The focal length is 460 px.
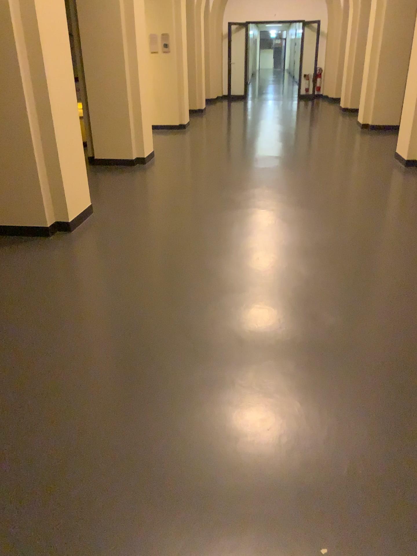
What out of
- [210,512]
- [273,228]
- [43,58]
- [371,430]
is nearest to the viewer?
[210,512]

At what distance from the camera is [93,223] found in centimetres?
416

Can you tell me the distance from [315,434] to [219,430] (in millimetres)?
381

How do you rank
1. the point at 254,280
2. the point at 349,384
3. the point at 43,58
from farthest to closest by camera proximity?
the point at 43,58, the point at 254,280, the point at 349,384

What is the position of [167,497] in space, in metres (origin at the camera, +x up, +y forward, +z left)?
(-0.78, 1.58, 0.14)

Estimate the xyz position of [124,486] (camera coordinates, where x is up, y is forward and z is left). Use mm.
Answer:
(-757, 1624, 295)

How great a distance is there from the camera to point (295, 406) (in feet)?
6.51

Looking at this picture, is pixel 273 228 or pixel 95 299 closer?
pixel 95 299

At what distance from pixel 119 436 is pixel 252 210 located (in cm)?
291

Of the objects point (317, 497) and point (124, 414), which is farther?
point (124, 414)

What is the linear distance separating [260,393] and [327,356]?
17.9 inches

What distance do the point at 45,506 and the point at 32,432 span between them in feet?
1.20

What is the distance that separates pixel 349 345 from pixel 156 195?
9.78 feet

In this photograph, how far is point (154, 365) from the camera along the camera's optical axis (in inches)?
89.1

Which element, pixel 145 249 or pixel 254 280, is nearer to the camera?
pixel 254 280

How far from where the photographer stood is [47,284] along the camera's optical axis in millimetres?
3074

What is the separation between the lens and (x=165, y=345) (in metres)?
2.41

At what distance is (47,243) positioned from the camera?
3.77 m

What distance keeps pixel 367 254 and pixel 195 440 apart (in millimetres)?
2206

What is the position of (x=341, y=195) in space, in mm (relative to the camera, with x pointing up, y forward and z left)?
(792, 4770, -1381)

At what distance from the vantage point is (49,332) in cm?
254

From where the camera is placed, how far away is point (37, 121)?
3.59m

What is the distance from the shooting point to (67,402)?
2.02m
